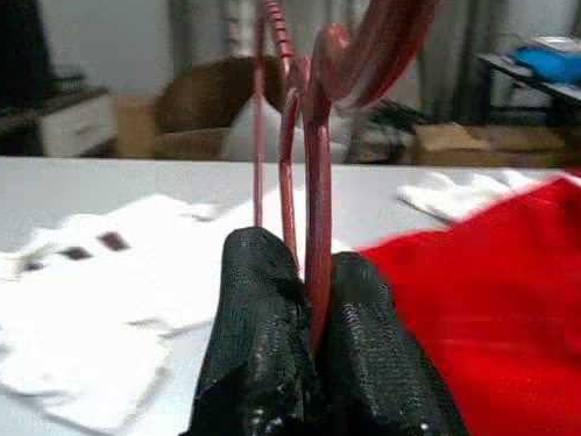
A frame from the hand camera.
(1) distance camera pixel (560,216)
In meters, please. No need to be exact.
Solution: Looks like 0.30 m.
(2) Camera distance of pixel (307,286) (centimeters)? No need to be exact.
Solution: Roughly 8 cm.
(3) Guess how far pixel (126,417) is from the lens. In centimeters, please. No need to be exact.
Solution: 29 cm.
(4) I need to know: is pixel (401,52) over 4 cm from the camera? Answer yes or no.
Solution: Yes.
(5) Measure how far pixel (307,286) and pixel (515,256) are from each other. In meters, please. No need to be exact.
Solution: Looks like 0.24 m.
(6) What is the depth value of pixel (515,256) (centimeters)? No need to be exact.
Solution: 28 cm from the camera.
